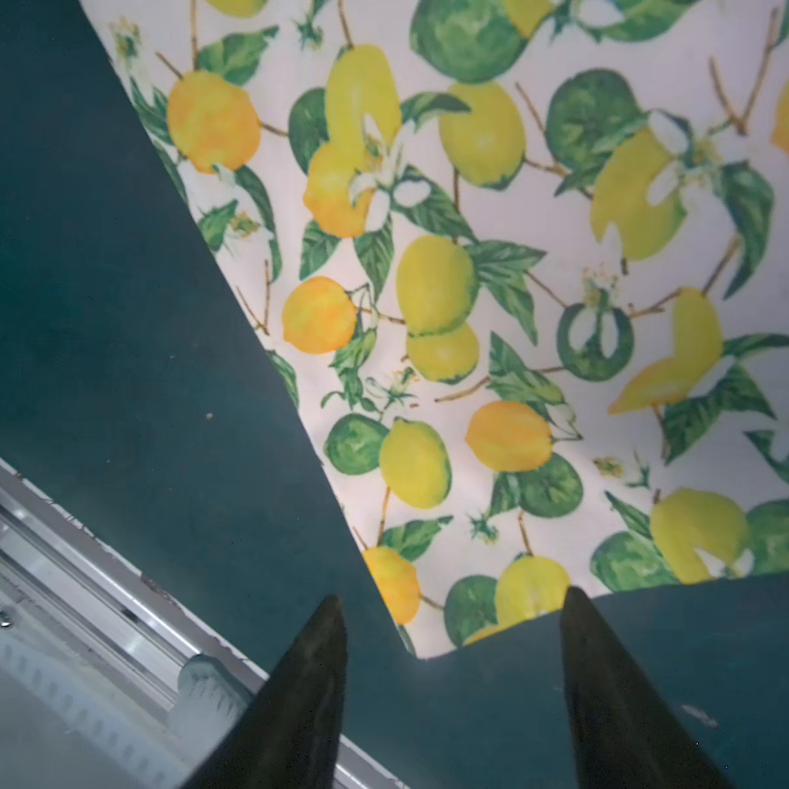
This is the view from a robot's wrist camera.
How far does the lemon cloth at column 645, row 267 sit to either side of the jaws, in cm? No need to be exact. 5 centimetres to the right
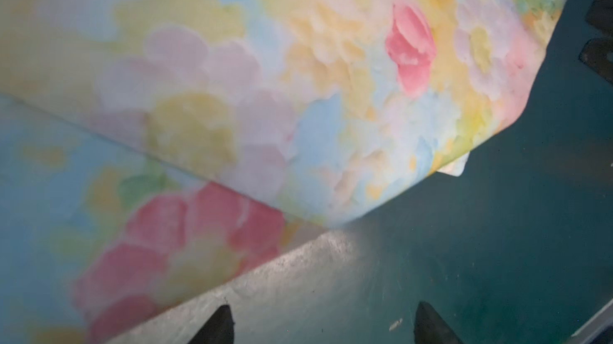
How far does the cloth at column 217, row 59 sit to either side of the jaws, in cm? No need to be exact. 3 centimetres to the left
